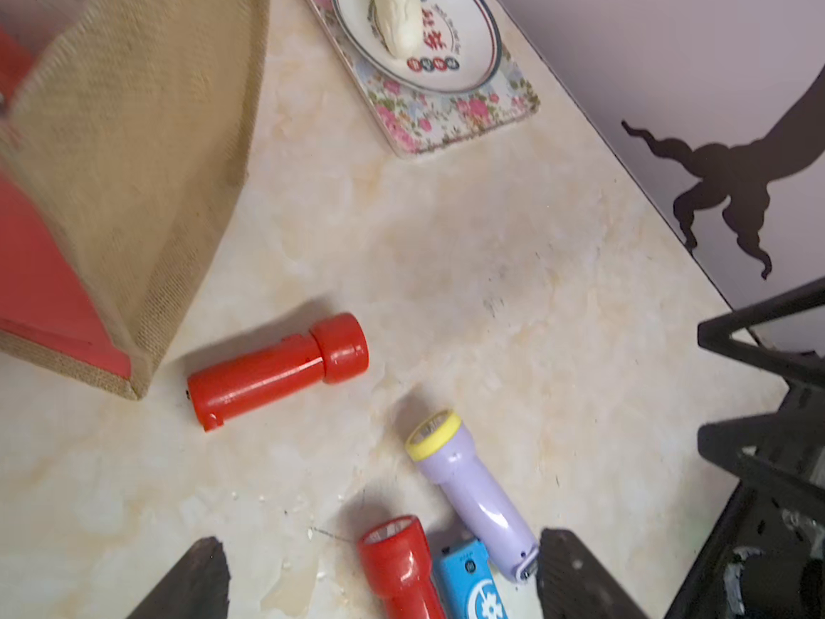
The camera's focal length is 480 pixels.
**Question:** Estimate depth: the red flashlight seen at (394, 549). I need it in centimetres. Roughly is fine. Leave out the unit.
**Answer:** 30

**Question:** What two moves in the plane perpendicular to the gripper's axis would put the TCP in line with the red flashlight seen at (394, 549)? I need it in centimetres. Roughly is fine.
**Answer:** 1 to the right / 18 down

